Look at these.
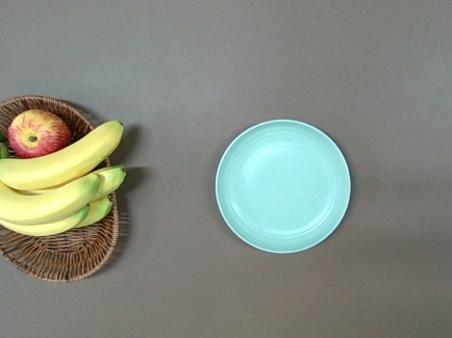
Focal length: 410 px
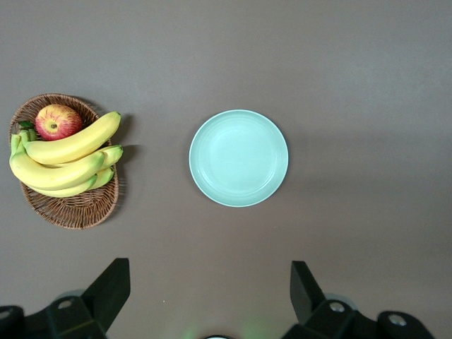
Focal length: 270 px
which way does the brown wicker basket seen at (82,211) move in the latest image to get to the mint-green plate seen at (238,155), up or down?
up
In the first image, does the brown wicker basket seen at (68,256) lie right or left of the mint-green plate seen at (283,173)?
left
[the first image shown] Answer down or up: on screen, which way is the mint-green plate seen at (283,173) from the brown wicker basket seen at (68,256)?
up
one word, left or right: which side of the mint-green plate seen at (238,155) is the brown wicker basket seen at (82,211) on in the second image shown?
left
